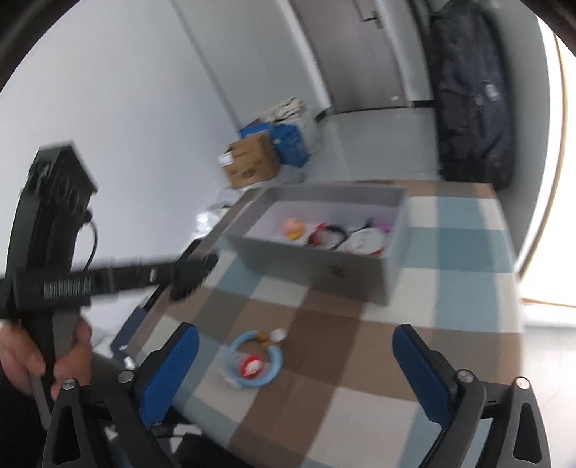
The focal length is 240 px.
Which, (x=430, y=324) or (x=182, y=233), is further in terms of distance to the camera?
(x=182, y=233)

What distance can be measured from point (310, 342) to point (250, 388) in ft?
0.225

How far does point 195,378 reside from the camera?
0.197 metres

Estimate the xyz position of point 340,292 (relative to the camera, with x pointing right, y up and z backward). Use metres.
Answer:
(0.050, -0.055, -0.214)

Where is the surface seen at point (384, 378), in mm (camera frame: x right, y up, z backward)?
(72, -107, -142)

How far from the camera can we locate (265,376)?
0.168 meters

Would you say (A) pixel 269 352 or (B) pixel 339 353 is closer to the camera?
(B) pixel 339 353

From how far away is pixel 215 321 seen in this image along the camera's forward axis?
0.250m

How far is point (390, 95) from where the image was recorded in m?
1.969

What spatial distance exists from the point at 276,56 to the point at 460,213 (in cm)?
210.9

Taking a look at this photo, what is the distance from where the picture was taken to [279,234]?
32.9 centimetres

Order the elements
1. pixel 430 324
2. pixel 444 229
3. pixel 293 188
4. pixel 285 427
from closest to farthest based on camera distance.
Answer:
pixel 285 427, pixel 430 324, pixel 444 229, pixel 293 188

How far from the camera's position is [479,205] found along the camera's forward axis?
227 millimetres

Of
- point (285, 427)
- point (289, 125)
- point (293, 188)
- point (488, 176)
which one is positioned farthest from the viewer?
point (289, 125)

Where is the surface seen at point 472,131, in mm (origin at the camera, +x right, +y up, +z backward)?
(340, 206, -311)

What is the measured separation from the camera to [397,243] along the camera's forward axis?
18.3 cm

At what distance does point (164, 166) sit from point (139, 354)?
0.998 m

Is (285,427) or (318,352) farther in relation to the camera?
(318,352)

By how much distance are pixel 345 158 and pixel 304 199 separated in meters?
1.251

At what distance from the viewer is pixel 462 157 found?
0.368 metres

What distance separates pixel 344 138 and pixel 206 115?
3.374 ft

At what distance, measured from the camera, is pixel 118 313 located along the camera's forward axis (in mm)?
813

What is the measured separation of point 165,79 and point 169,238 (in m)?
0.846
